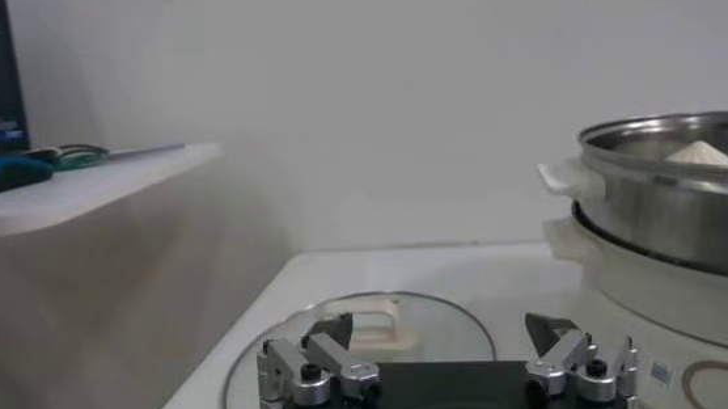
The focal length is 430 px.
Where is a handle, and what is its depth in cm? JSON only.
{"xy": [568, 180], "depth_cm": 36.3}
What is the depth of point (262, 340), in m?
0.515
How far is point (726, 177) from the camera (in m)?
0.263
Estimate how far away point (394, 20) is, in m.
0.635
